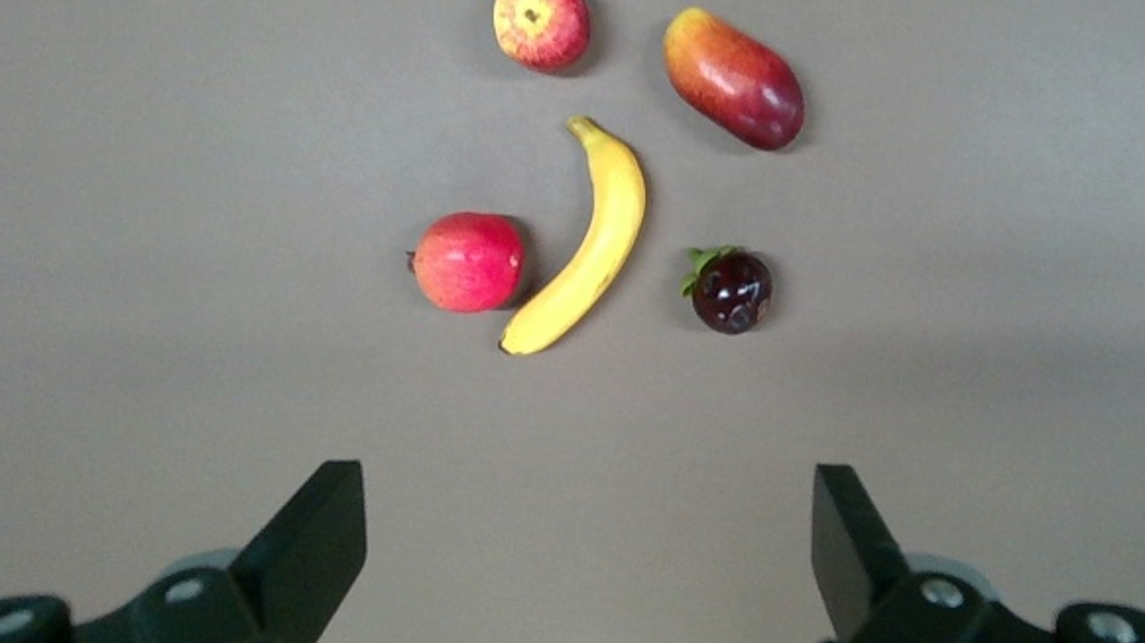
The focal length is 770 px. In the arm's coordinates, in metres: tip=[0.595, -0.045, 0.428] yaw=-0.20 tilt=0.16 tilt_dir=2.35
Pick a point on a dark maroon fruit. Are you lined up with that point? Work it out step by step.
Dark maroon fruit: pixel (728, 292)
Where the gripper would land: (693, 299)
Error right in the image: about 0.025 m
Error up in the image: about 0.006 m
Image right, in the arm's axes = (cos(yaw), sin(yaw)) = (cos(-0.20), sin(-0.20)) = (0.980, -0.199)
Image up, in the arm's axes = (-sin(yaw), cos(yaw)) = (0.199, 0.980)
Move = error right * image right + error up * image up = 0.025 * (0.980, -0.199) + 0.006 * (0.199, 0.980) = (0.026, 0.001) m
Goal = tip + move = (0.595, -0.045) + (0.026, 0.001) = (0.621, -0.044) m
Distance to move = sqrt(0.026^2 + 0.001^2) = 0.026 m
Lined up (within 0.02 m)? 0.026 >= 0.02, so no
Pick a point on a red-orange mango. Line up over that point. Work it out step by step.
Red-orange mango: pixel (732, 75)
Where the gripper would land: (693, 299)
Error right in the image: about 0.032 m
Error up in the image: about 0.156 m
Image right, in the arm's axes = (cos(yaw), sin(yaw)) = (cos(-0.20), sin(-0.20)) = (0.980, -0.199)
Image up, in the arm's axes = (-sin(yaw), cos(yaw)) = (0.199, 0.980)
Move = error right * image right + error up * image up = 0.032 * (0.980, -0.199) + 0.156 * (0.199, 0.980) = (0.062, 0.147) m
Goal = tip + move = (0.595, -0.045) + (0.062, 0.147) = (0.657, 0.102) m
Distance to move = sqrt(0.062^2 + 0.147^2) = 0.160 m
Lined up already (within 0.02 m)? 0.160 >= 0.02, so no
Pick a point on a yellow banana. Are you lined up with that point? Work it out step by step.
Yellow banana: pixel (591, 244)
Where the gripper would land: (693, 299)
Error right in the image: about -0.075 m
Error up in the image: about 0.040 m
Image right, in the arm's axes = (cos(yaw), sin(yaw)) = (cos(-0.20), sin(-0.20)) = (0.980, -0.199)
Image up, in the arm's axes = (-sin(yaw), cos(yaw)) = (0.199, 0.980)
Move = error right * image right + error up * image up = -0.075 * (0.980, -0.199) + 0.040 * (0.199, 0.980) = (-0.066, 0.054) m
Goal = tip + move = (0.595, -0.045) + (-0.066, 0.054) = (0.529, 0.009) m
Distance to move = sqrt((-0.066)^2 + 0.054^2) = 0.085 m
Lined up (within 0.02 m)? 0.085 >= 0.02, so no
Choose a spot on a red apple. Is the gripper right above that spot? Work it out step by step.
Red apple: pixel (542, 20)
Where the gripper would land: (693, 299)
Error right in the image: about -0.101 m
Error up in the image: about 0.199 m
Image right, in the arm's axes = (cos(yaw), sin(yaw)) = (cos(-0.20), sin(-0.20)) = (0.980, -0.199)
Image up, in the arm's axes = (-sin(yaw), cos(yaw)) = (0.199, 0.980)
Move = error right * image right + error up * image up = -0.101 * (0.980, -0.199) + 0.199 * (0.199, 0.980) = (-0.059, 0.215) m
Goal = tip + move = (0.595, -0.045) + (-0.059, 0.215) = (0.536, 0.170) m
Distance to move = sqrt((-0.059)^2 + 0.215^2) = 0.223 m
Lined up (within 0.02 m)? 0.223 >= 0.02, so no
